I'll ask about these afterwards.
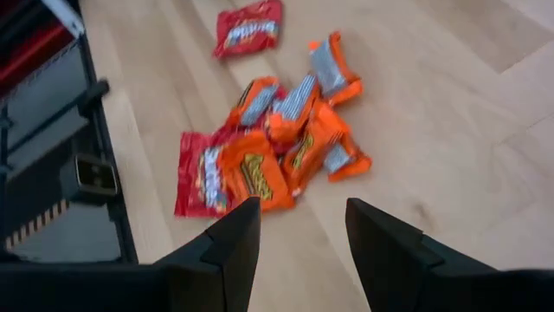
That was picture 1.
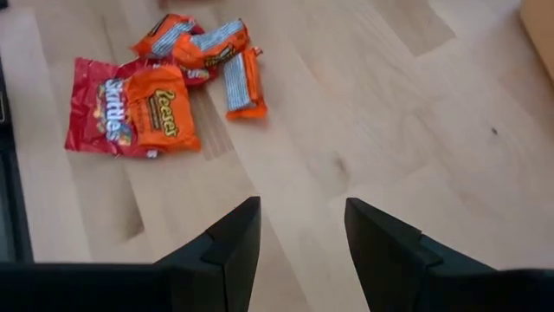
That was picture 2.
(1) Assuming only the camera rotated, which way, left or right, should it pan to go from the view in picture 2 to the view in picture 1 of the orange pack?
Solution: left
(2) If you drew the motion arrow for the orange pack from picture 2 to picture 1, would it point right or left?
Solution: right
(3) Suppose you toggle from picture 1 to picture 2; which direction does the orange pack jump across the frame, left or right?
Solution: left
